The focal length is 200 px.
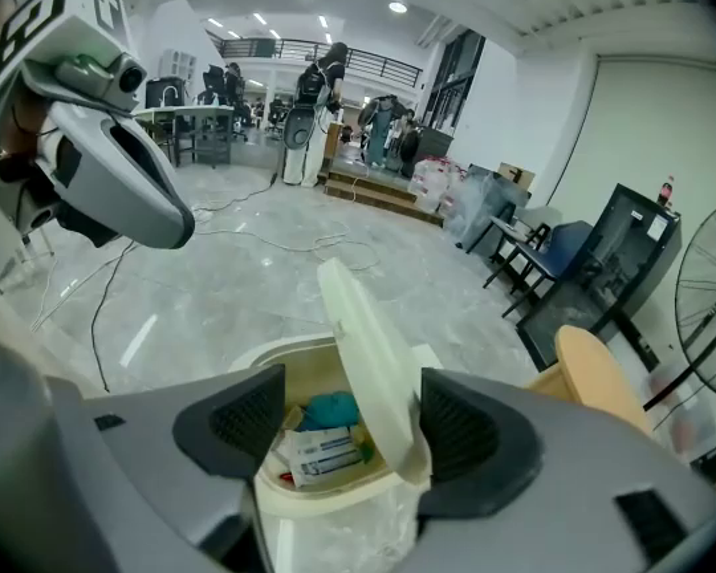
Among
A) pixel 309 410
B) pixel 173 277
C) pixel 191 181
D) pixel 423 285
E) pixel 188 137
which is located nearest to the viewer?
pixel 309 410

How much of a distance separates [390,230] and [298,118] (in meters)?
1.484

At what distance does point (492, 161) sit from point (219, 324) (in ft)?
10.455

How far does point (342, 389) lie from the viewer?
477mm

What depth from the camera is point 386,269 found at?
4.058 feet

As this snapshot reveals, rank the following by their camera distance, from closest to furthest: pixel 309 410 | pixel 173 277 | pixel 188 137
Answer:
pixel 309 410, pixel 173 277, pixel 188 137

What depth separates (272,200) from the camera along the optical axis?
5.201ft

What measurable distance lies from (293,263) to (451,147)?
3.746 meters

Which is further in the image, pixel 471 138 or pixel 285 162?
pixel 471 138

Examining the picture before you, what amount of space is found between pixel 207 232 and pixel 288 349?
3.900ft

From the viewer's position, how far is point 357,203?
6.788ft

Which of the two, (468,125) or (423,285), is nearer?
(423,285)

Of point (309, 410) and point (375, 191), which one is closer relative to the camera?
point (309, 410)

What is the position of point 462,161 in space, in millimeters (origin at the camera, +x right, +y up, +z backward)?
(1704, 1999, -2690)

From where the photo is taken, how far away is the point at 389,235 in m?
1.649

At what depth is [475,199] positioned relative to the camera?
1.700m

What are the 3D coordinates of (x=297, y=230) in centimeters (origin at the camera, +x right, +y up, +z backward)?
(-41.7, 38.9, -131.2)

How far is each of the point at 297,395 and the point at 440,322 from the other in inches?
31.72

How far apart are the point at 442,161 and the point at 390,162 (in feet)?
4.075

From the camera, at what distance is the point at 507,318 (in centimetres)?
120.0

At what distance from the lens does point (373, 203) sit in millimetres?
2137

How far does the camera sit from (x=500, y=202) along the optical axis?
1.566m

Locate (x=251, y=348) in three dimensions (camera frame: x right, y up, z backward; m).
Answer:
(-0.370, -0.219, -0.635)
